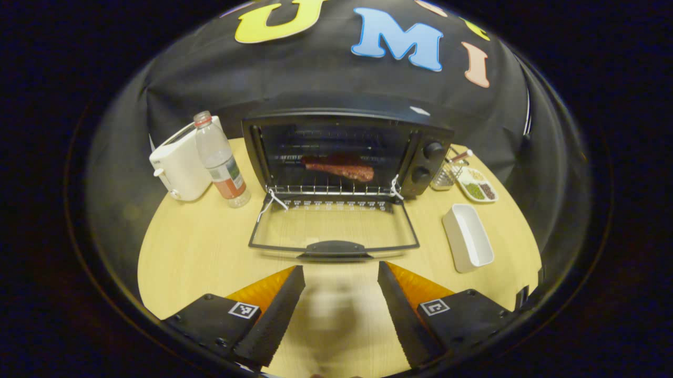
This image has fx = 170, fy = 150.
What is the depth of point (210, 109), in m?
0.43
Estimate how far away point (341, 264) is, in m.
0.25
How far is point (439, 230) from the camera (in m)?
0.29
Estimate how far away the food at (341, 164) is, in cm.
30.9
